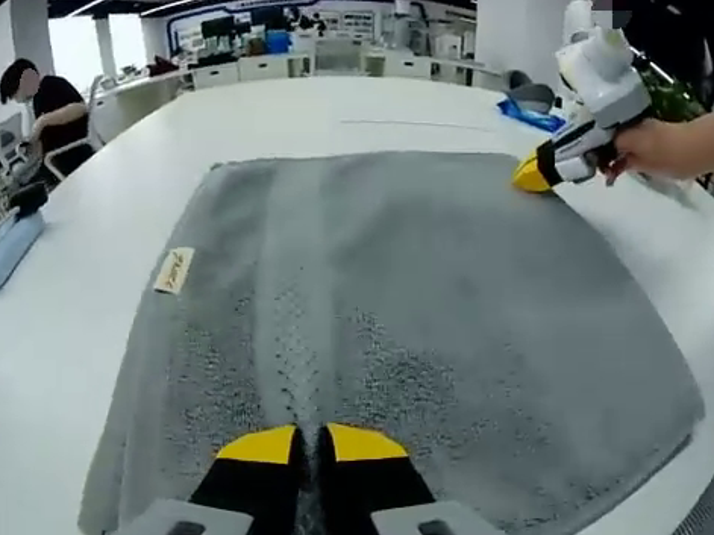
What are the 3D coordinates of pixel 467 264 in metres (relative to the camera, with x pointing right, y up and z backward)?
(0.069, 0.002, -0.193)

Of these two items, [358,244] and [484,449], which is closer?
[484,449]

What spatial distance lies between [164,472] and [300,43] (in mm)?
3394

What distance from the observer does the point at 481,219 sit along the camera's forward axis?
0.236m

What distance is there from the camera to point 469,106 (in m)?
0.653

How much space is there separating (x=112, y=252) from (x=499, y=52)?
12.609 feet

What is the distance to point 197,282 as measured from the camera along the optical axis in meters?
0.167

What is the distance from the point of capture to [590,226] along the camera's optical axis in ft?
0.812

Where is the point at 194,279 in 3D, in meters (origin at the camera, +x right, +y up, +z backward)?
(-0.094, -0.006, -0.169)

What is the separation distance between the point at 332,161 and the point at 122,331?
9.21 inches

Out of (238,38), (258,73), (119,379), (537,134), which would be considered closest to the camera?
(119,379)

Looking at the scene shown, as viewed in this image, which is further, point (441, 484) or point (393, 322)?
point (393, 322)

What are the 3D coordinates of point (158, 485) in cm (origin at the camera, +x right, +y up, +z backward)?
(-7.5, -8.5, -8.5)

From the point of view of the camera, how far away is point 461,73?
3.438m

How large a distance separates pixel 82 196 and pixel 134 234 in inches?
7.27

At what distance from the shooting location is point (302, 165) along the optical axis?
28.7 cm

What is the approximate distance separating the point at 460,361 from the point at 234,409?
0.101 m

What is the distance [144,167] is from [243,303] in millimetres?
326

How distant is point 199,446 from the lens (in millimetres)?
100

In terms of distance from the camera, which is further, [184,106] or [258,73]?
[258,73]

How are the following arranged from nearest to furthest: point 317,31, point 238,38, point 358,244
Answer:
point 358,244
point 317,31
point 238,38

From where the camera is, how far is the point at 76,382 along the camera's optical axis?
0.393 feet

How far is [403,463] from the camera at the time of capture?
7.7 centimetres
